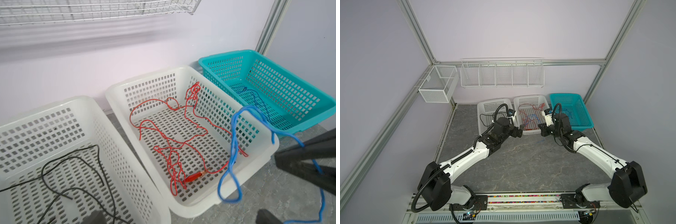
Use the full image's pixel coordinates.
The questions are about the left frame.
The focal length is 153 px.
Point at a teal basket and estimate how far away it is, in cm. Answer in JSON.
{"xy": [287, 93], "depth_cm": 50.8}
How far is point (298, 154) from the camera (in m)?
0.156
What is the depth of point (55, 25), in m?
0.326
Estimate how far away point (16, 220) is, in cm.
28.3
